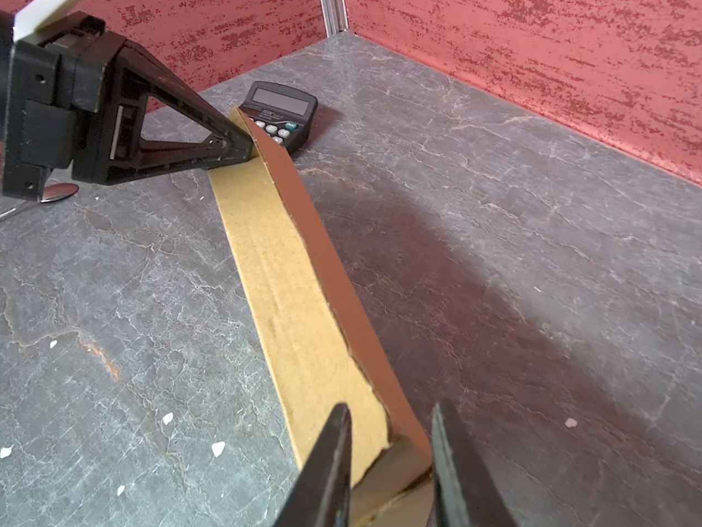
the box at column 328, row 364 forward distance from tips along the gripper's pointing direction (cm): 3.8
L/R offset from the fingertips to the box at column 328, row 364 (cm): 2.0 left
